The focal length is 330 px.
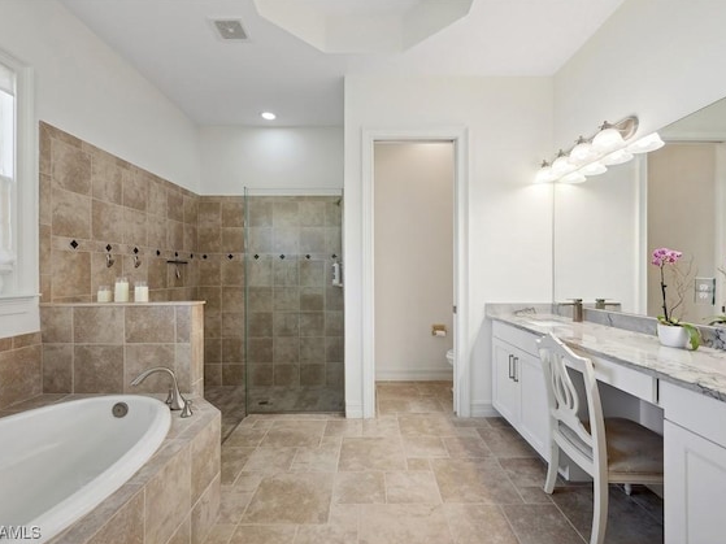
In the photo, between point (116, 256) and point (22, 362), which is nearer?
point (22, 362)

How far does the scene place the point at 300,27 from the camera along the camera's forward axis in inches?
85.4

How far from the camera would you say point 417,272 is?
3.60 m

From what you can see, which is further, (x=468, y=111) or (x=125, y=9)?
(x=468, y=111)

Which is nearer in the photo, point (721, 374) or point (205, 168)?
point (721, 374)

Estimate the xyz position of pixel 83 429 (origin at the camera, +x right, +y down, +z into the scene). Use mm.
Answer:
(-1340, 755, 1604)

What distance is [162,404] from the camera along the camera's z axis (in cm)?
158

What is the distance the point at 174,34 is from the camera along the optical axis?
7.08ft

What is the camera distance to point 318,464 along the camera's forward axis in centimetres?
202

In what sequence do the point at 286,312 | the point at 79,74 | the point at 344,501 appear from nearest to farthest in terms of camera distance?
the point at 344,501, the point at 79,74, the point at 286,312

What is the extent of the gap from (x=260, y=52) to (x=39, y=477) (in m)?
2.66

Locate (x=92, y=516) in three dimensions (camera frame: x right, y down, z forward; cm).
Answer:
(-74, 67, 92)

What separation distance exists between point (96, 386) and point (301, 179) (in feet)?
8.33

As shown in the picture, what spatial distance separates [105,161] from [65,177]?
357mm

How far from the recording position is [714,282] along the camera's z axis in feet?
4.84

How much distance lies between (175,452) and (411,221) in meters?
2.91

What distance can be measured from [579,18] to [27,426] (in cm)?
368

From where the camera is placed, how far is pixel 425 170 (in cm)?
358

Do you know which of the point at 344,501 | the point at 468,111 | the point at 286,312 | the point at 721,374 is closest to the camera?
the point at 721,374

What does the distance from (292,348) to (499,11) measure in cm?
296

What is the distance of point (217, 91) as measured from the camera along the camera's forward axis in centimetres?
286

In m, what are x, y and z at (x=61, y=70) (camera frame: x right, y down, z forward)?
(-1.74, -1.16, 1.93)

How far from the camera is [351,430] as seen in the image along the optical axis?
2.44m
